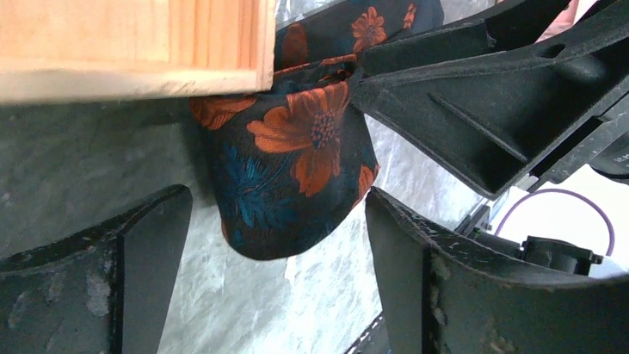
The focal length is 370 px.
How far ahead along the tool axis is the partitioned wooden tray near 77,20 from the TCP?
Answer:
17 mm forward.
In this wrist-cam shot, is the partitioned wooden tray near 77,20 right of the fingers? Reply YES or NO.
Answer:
NO
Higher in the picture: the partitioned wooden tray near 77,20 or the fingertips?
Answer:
The partitioned wooden tray near 77,20.
